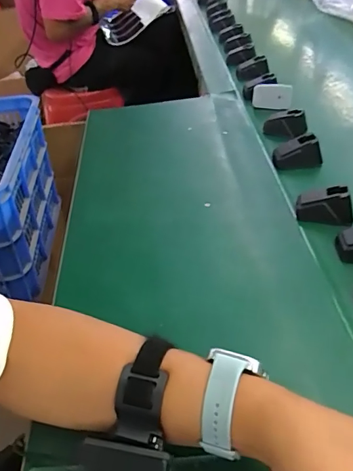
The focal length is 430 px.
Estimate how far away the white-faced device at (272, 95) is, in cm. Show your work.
Edge pixels: (252, 97), (292, 97)
True size: about 7.4 cm
Apparent size = 292 - 252 = 40 px
Distance from the camera = focal length * true size / apparent size = 430 * 7.4 / 40 = 79.5 cm
